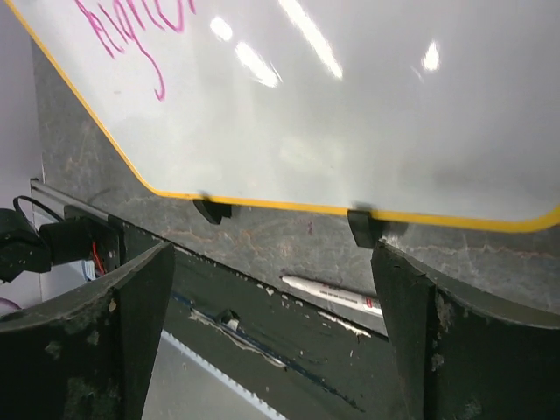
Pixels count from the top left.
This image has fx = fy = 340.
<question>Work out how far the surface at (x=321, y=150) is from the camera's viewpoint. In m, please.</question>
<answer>0.189</answer>
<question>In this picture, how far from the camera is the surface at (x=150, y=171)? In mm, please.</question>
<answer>326</answer>
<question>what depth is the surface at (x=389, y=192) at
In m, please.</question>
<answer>0.183</answer>
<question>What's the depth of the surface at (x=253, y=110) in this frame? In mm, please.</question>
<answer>195</answer>
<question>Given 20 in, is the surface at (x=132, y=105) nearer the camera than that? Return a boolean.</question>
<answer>True</answer>
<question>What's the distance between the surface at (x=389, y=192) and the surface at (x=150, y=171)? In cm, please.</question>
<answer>23.3</answer>
